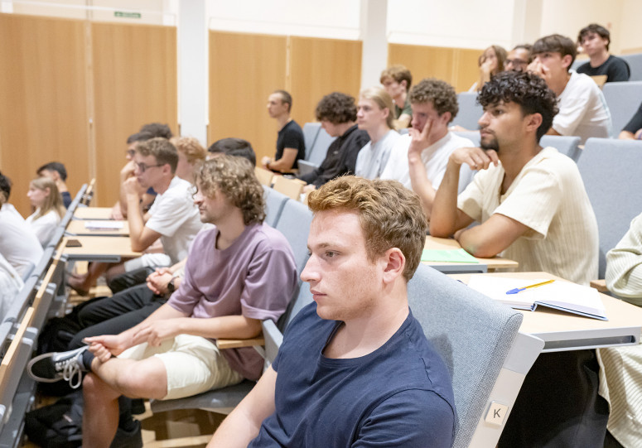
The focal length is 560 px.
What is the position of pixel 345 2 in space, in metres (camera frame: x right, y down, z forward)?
(0.36, -3.20, 8.11)

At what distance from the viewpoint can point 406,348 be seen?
1028 mm

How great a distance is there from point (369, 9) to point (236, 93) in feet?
6.66

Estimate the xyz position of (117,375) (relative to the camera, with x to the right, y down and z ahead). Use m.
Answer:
(-0.65, 0.48, 1.79)

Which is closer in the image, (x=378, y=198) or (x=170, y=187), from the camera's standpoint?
(x=378, y=198)

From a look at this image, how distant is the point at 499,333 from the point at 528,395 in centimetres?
51

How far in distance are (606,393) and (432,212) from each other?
99 cm

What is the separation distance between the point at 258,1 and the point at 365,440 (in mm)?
7638

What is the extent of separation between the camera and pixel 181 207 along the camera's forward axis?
2895mm

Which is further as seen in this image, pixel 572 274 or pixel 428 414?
pixel 572 274

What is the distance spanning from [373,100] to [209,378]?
7.03ft

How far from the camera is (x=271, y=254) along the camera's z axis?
1.86 metres

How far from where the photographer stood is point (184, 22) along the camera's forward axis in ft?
21.7

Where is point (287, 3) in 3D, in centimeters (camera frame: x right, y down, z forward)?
(-46, -307, 783)

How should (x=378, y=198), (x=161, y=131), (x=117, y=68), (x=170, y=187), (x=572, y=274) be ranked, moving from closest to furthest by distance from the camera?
1. (x=378, y=198)
2. (x=572, y=274)
3. (x=170, y=187)
4. (x=161, y=131)
5. (x=117, y=68)

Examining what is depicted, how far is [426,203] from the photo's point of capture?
234 cm

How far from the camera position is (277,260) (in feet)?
6.14

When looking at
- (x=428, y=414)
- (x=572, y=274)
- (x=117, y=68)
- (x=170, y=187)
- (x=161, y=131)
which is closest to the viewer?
(x=428, y=414)

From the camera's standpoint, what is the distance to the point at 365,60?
7309mm

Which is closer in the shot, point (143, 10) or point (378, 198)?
point (378, 198)

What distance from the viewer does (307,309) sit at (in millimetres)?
1317

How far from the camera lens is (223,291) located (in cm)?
196

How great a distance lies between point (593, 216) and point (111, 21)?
6304 millimetres
